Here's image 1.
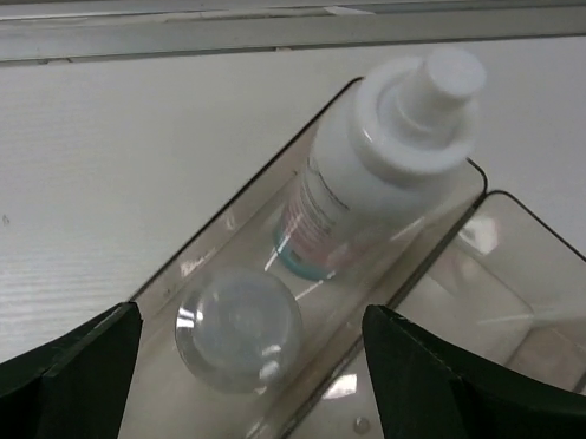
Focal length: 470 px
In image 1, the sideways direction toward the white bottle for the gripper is right.
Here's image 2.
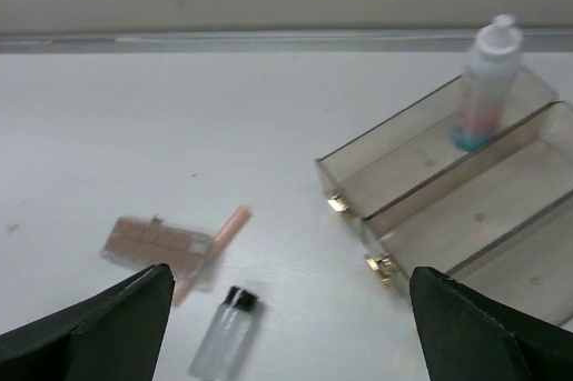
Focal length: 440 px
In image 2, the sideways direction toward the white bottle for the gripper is right.
